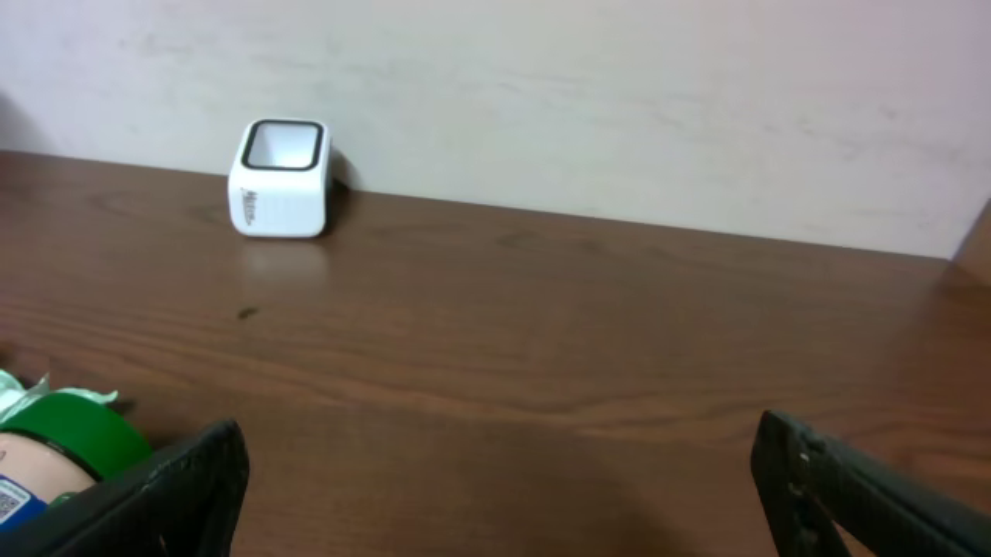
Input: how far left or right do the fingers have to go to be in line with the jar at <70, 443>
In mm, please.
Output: Looks like 175 millimeters to the left.
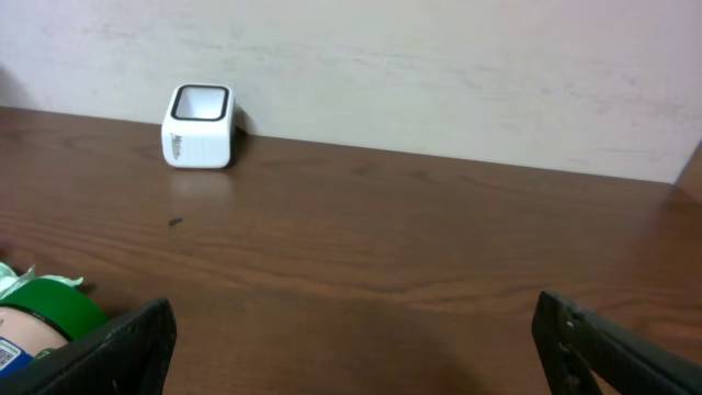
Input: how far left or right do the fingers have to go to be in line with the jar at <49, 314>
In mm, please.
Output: Looks like 175 millimeters to the left.
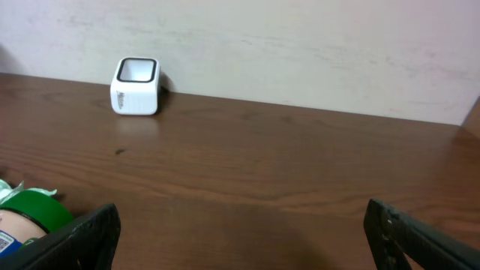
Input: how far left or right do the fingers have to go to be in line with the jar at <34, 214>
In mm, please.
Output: Looks like 175 millimeters to the left.
